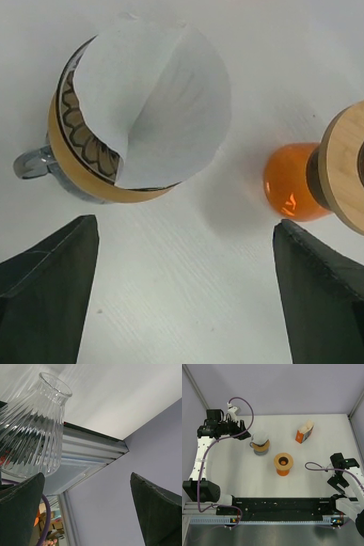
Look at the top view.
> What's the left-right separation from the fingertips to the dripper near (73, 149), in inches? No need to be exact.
3 in to the left.
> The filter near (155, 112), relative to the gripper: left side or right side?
Left.
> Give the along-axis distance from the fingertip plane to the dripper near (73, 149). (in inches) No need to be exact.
About 4 in.
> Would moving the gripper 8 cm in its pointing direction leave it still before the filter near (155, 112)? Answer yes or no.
Yes.
